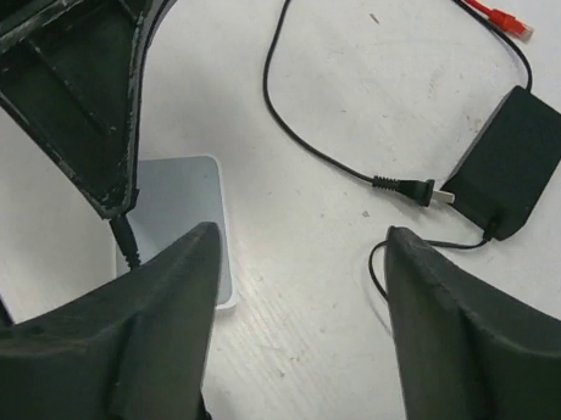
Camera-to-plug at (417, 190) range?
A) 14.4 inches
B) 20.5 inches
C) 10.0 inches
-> A) 14.4 inches
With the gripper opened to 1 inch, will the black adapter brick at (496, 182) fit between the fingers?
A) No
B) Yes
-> A) No
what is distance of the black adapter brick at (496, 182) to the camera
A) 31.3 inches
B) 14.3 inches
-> B) 14.3 inches
